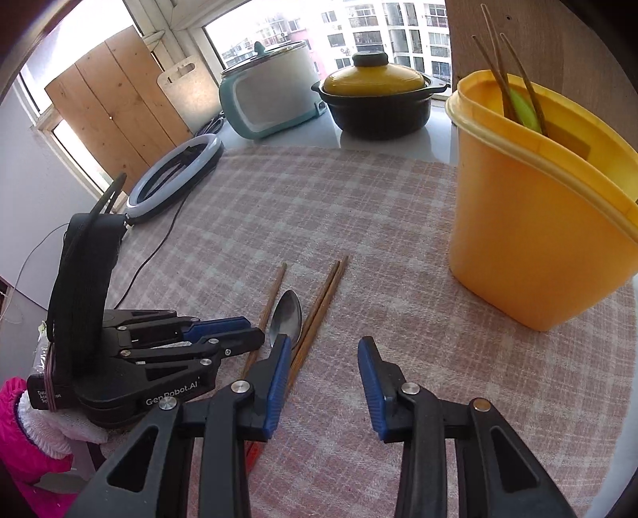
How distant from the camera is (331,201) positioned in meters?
0.255

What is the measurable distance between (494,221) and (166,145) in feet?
2.258

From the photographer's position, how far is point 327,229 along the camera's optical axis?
0.237m

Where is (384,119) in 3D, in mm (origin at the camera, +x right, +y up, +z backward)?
(80, 200, -257)

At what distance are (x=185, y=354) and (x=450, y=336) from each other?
0.180 meters

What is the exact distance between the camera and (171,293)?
0.257 meters

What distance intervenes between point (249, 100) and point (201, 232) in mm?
233

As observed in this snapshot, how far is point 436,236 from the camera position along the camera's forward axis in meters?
0.202

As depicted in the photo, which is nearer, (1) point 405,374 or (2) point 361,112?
(1) point 405,374

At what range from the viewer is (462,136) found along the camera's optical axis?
8.5 centimetres

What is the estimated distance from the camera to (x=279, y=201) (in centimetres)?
27.8

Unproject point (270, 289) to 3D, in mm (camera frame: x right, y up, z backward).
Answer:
(-46, -11, -221)

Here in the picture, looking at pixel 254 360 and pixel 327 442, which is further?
pixel 254 360

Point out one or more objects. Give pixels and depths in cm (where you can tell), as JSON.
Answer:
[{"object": "wooden panel", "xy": [557, 40]}, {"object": "white cutting board", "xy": [188, 92], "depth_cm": 44.3}]

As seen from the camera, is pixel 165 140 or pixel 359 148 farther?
pixel 165 140

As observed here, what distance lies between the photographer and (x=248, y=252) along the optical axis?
0.251m

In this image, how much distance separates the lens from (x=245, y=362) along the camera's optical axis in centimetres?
19.2

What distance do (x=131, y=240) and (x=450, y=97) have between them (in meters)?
0.512
